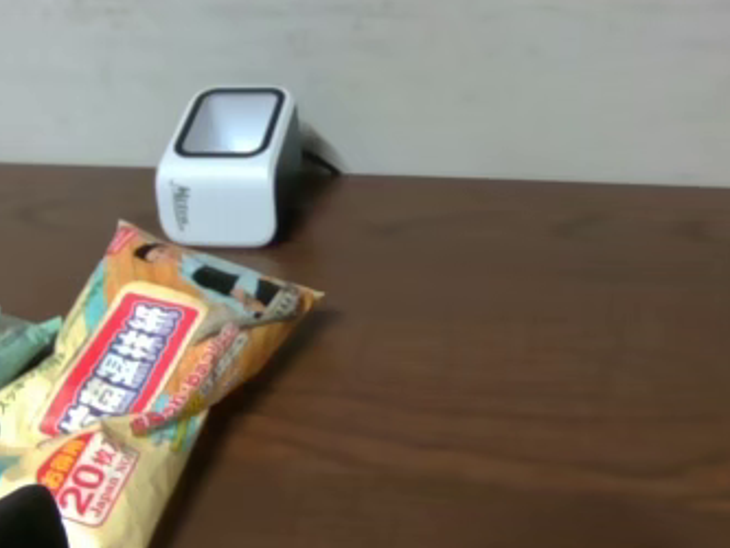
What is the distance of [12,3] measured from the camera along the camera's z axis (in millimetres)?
630

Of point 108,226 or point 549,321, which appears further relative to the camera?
point 108,226

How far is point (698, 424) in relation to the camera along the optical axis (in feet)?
1.089

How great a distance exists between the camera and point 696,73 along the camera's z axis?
1.703ft

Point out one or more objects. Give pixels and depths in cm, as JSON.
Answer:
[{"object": "yellow packet", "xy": [123, 400], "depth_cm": 32.1}]

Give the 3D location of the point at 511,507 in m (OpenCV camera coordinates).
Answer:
(0.064, 0.100, 0.301)

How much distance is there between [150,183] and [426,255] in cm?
28.3

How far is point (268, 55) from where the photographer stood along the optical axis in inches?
23.54

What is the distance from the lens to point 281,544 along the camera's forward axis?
296mm

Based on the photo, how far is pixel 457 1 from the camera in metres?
0.537

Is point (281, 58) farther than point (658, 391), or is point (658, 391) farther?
point (281, 58)

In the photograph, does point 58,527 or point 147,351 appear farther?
point 147,351

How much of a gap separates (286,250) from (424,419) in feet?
0.681

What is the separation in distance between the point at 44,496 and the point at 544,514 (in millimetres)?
245

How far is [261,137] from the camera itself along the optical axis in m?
0.524

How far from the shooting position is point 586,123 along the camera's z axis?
55.9cm

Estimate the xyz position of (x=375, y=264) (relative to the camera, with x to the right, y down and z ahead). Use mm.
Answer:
(9, -7, 490)

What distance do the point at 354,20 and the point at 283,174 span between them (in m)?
0.141
